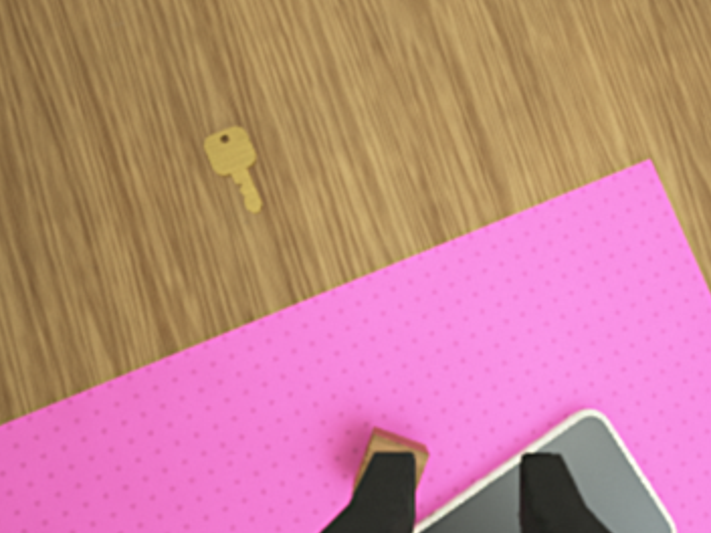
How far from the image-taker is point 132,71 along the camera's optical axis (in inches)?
13.29

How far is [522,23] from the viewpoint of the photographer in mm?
334

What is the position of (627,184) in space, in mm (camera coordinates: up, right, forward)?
(40, 134, 325)

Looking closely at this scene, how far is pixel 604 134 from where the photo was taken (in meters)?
0.328

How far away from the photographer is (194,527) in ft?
1.048

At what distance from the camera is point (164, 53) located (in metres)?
0.338

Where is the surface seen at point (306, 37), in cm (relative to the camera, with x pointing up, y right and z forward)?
(11.0, -2.3, 33.7)

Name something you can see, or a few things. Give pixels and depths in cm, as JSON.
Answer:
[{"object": "key", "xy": [235, 162], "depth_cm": 32.9}]

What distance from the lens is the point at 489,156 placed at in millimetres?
329

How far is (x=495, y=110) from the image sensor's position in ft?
1.085

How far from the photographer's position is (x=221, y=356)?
1.066 feet
